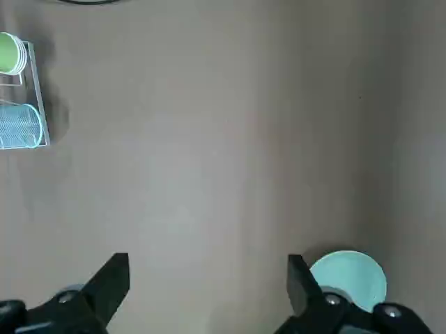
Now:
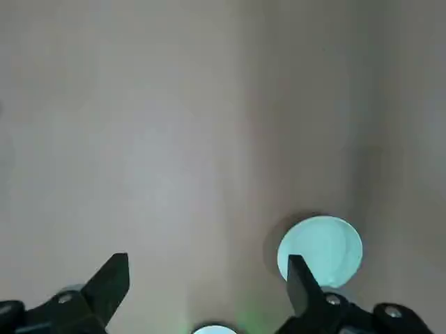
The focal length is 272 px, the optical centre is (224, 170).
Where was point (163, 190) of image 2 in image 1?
[202, 210]
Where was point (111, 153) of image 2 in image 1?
[159, 171]
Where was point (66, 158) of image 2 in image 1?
[119, 172]
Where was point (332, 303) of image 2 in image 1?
on the gripper
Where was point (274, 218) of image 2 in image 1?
[302, 248]
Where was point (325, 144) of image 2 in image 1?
[355, 183]
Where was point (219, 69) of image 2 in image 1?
[266, 107]
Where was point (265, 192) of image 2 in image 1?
[295, 221]
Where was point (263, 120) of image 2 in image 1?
[300, 156]
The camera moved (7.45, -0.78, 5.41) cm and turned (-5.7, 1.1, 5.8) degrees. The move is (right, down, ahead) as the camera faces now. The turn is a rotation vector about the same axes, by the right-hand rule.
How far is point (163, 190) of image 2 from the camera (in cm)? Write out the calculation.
In image 1: (202, 210)
Lens distortion: small
With the camera's turn undone = (202, 210) rotated by (5.7, -1.1, -5.8) degrees = (200, 185)
Shift in x = 200 - 163 = 37 px
Pixels from centre = 200 - 224 = -24 px
Depth = (focal length × move right - pixels from centre × move ahead) / shift = (272 × 7.45 - (-24) × 5.41) / 37 = (2026.4 - (-129.84)) / 37 = 2156.24 / 37 = 58.3 cm
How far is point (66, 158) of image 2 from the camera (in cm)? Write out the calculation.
In image 1: (119, 172)
Lens distortion: small
With the camera's turn undone = (119, 172) rotated by (5.7, -1.1, -5.8) degrees = (112, 156)
Shift in x = 112 - 66 = 46 px
Pixels from centre = 112 - 224 = -112 px
Depth = (focal length × move right - pixels from centre × move ahead) / shift = (272 × 7.45 - (-112) × 5.41) / 46 = (2026.4 - (-605.92)) / 46 = 2632.32 / 46 = 57.2 cm
